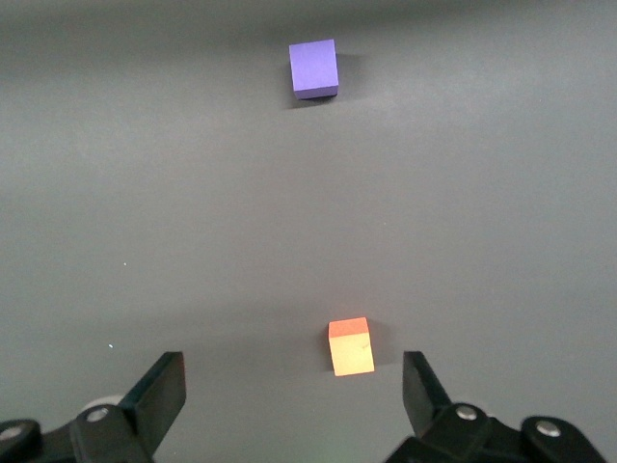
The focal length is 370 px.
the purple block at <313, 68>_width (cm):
6.3
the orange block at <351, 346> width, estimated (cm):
6.3
